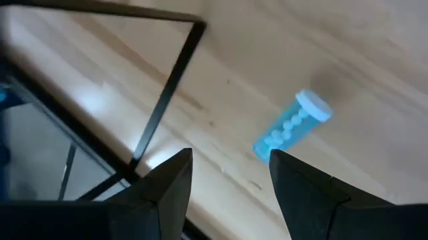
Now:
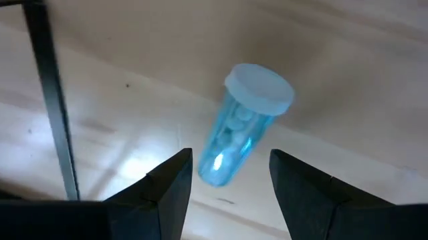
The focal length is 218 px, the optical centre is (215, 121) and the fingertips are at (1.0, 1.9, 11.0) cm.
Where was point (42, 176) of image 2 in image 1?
[127, 125]
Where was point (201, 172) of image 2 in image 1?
[255, 150]
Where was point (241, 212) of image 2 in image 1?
[263, 198]
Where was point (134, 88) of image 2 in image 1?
[231, 85]
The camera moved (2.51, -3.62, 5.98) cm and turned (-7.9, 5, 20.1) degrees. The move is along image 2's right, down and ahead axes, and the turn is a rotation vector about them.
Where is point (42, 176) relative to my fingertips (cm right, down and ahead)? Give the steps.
In image 1: (127, 125)
Lens distortion: small
With the camera's turn undone = (127, 125) rotated by (7.9, -5, -20.1) degrees = (106, 130)
Disparity in x = 106 - 42 = 64 px
Pixels from centre = 106 - 215 = -109 px
Depth = (focal length * move right - pixels from centre * move ahead) / disparity = (218 * 2.51 - (-109) * 5.98) / 64 = (547.18 - (-651.82)) / 64 = 1199 / 64 = 18.7 cm
Right of the camera ~ -15.1 cm
Down from the camera ~ 4.8 cm
From the fingertips = (right, down, depth) - fingertips = (-15.1, 4.8, 18.7) - (1.0, 1.9, 11.0) = (-16.1, 2.9, 7.7) cm
Is that point where the fingertips would close? no
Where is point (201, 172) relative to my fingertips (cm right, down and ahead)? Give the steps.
In image 1: (255, 150)
Lens distortion: small
With the camera's turn undone = (255, 150) rotated by (7.9, -5, -20.1) degrees = (238, 108)
Disparity in y = 108 - 172 = -64 px
Pixels from centre = 108 - 121 = -13 px
Depth = (focal length * move down - pixels from centre * move ahead) / disparity = (218 * (-3.62) - (-13) * 5.98) / (-64) = (-789.16 - (-77.74)) / (-64) = -711.42 / (-64) = 11.1 cm
Right of the camera = (x - centre x) * depth / focal length = (201 - 215) * 11.1 / 218 = -0.7 cm
Down from the camera = (y - centre y) * depth / focal length = (172 - 121) * 11.1 / 218 = 2.6 cm
From the fingertips = (right, down, depth) - fingertips = (-0.7, 2.6, 11.1) - (1.0, 1.9, 11.0) = (-1.7, 0.7, 0.1) cm
Is that point where the fingertips would close? yes
